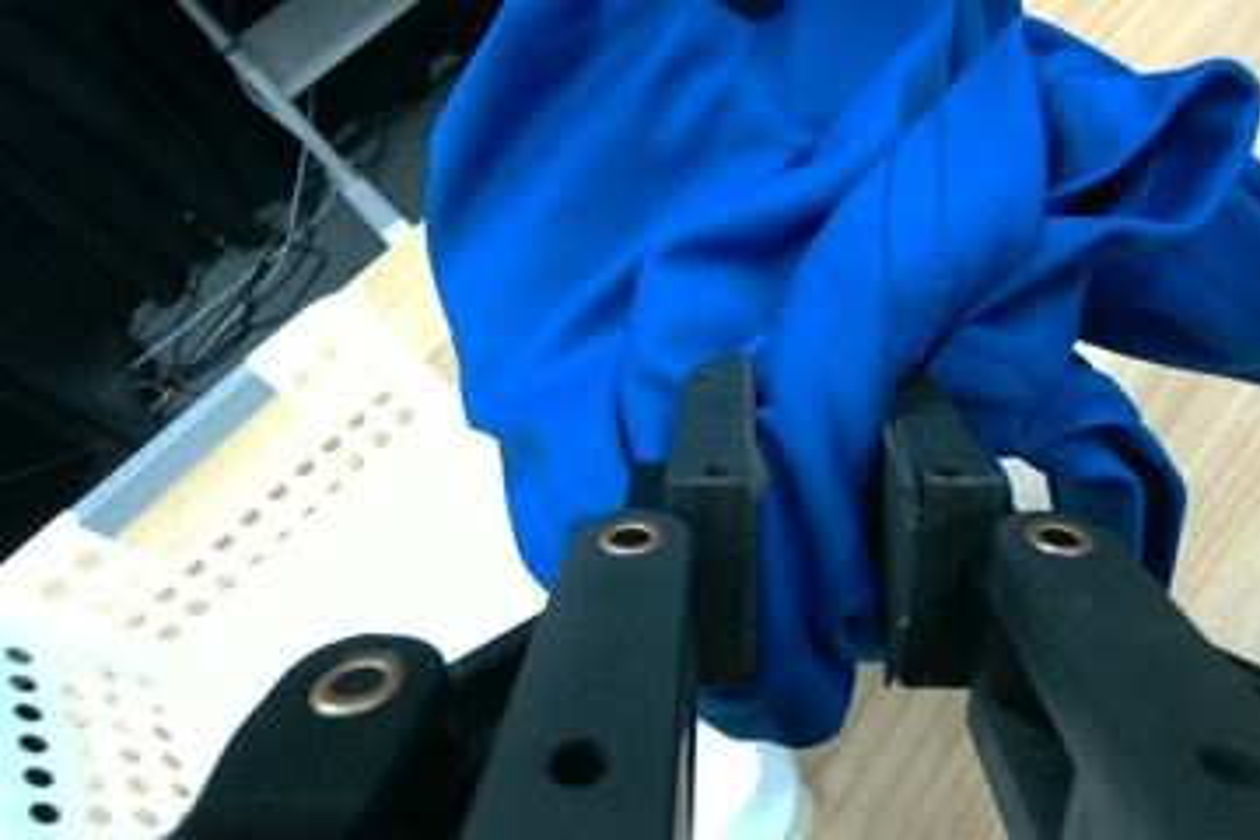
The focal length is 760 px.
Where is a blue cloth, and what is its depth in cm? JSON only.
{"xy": [869, 190], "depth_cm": 9.3}
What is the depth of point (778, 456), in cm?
8.9
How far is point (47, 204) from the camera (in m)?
1.599
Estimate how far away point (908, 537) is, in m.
0.078
